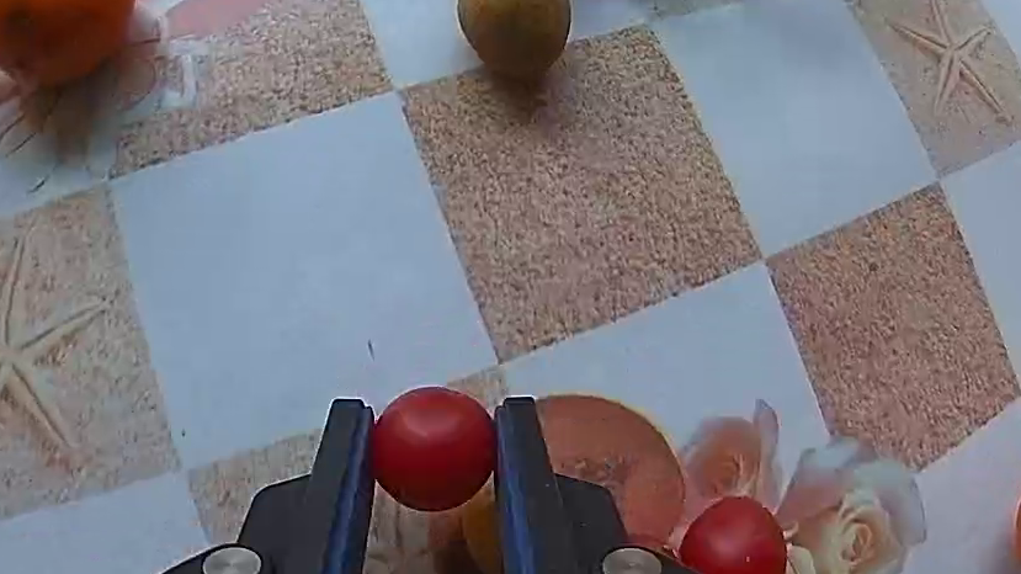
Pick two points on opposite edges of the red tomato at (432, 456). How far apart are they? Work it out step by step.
Actual size ≈ 1.9 cm
Edges: (432, 387), (432, 510)
Size in the image = 510 - 387 = 123 px
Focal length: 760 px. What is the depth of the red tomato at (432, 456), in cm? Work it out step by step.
Distance = focal length * actual size / size in the image = 760 * 1.9 / 123 = 11.7 cm
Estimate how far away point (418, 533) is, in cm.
13.7
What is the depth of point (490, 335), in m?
0.150
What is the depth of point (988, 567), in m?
0.141
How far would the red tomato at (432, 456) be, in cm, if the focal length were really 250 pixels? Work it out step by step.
Distance = focal length * actual size / size in the image = 250 * 1.9 / 123 = 3.9 cm
